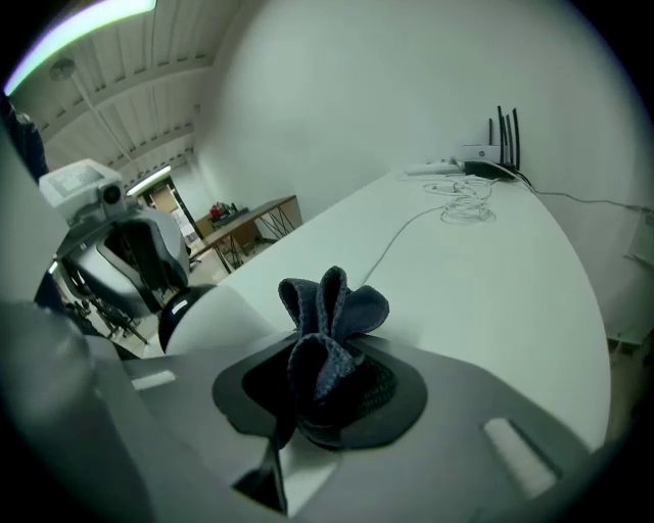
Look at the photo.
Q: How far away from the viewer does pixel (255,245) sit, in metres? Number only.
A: 2.78
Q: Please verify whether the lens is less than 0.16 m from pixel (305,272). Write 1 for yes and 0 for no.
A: 0
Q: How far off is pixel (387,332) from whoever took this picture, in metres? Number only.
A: 0.13
